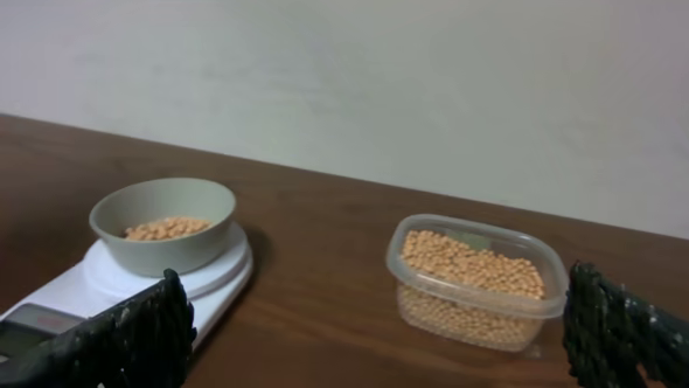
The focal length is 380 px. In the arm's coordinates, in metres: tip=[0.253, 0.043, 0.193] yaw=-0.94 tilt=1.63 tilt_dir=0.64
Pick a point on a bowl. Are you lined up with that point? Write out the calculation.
Bowl: at (175, 196)
Where the gripper would land, going straight down: below the image
Gap right in the image ≈ -0.201 m
Gap up in the image ≈ 0.290 m
Image right, in the arm's axes = (cos(yaw), sin(yaw)) = (cos(-0.94), sin(-0.94)) = (0.590, -0.808)
Image up, in the arm's axes = (-sin(yaw), cos(yaw)) = (0.808, 0.590)
Move = gap right × image right + gap up × image up = -0.201 × (0.590, -0.808) + 0.290 × (0.808, 0.590) = (0.116, 0.334) m
Goal = tip + move = (0.253, 0.043) + (0.116, 0.334) = (0.369, 0.377) m
Length of the move = √(0.116² + 0.334²) = 0.354 m
Lined up (within 0.02 m)? 0.354 ≥ 0.02, so no
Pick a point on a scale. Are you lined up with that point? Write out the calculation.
Scale: at (97, 283)
Where the gripper would land, going straight down: below the image
Gap right in the image ≈ -0.225 m
Gap up in the image ≈ 0.192 m
Image right, in the arm's axes = (cos(yaw), sin(yaw)) = (cos(-0.94), sin(-0.94)) = (0.590, -0.808)
Image up, in the arm's axes = (-sin(yaw), cos(yaw)) = (0.808, 0.590)
Move = gap right × image right + gap up × image up = -0.225 × (0.590, -0.808) + 0.192 × (0.808, 0.590) = (0.022, 0.295) m
Goal = tip + move = (0.253, 0.043) + (0.022, 0.295) = (0.275, 0.338) m
Length of the move = √(0.022² + 0.295²) = 0.296 m
Lined up (within 0.02 m)? 0.296 ≥ 0.02, so no
